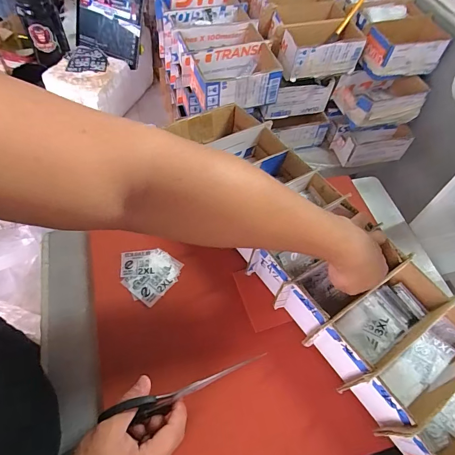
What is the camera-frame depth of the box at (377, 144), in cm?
80.6
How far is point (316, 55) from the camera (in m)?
0.681
